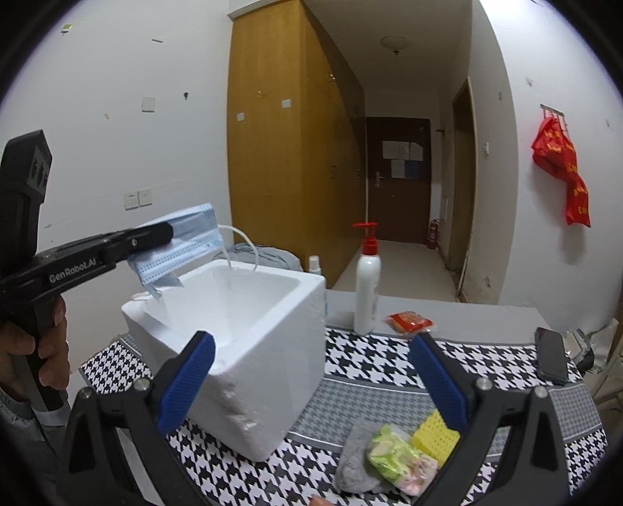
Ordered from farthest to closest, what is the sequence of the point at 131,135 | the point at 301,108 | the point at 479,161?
1. the point at 479,161
2. the point at 301,108
3. the point at 131,135

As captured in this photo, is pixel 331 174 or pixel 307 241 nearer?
pixel 307 241

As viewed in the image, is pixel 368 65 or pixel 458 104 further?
pixel 368 65

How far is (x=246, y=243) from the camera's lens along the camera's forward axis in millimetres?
1717

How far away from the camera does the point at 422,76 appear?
2273mm

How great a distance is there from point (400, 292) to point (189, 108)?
7.493ft

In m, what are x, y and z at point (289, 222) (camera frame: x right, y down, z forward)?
(-0.150, -0.282, 1.548)

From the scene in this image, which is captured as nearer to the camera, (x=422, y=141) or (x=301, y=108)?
(x=301, y=108)

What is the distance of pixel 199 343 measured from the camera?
0.310ft

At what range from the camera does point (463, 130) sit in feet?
6.278

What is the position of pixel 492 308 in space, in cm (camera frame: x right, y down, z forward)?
(43.4, 10.4, 44.7)

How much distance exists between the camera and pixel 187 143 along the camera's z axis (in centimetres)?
117.0

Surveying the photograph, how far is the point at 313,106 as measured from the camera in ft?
4.626

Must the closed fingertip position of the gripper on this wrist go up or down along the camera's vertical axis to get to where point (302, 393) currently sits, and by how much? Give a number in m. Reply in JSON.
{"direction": "down", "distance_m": 0.115}

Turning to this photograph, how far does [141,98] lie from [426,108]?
3.745 meters

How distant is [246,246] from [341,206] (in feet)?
3.636

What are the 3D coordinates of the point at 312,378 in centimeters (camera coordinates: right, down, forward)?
(0.1, 14.4, 27.7)

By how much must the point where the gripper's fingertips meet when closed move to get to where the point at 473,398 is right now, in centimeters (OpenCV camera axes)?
(5.4, 0.9, -7.1)

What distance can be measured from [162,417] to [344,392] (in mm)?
288

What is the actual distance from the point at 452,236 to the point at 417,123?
1.961 metres

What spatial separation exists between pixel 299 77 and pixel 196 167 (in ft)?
2.867

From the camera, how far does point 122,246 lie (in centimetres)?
11.9

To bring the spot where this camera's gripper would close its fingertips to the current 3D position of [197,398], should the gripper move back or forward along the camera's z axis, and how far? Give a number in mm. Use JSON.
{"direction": "forward", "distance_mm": 42}

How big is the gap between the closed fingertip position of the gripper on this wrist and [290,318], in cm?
8.1

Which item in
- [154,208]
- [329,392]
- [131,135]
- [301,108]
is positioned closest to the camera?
[329,392]

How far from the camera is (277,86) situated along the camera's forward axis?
1233 mm

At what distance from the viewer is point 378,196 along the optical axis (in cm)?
366.0
